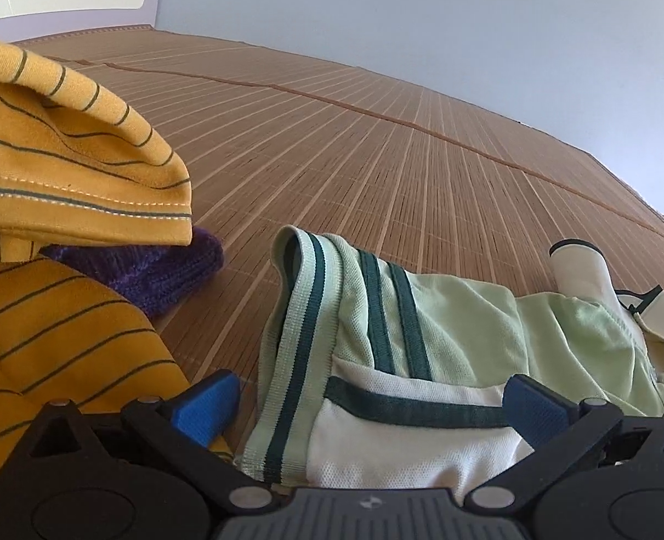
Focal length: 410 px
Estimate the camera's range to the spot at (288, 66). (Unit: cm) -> 96.5 cm.
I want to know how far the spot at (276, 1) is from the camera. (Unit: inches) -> It's about 55.3 in away.
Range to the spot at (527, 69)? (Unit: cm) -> Approximately 131.5 cm.
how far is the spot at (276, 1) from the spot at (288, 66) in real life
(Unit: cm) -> My estimate is 72.5 cm.
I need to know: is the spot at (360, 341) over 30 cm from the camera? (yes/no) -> no
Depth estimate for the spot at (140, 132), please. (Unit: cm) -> It's roughly 13.1 cm from the lens.
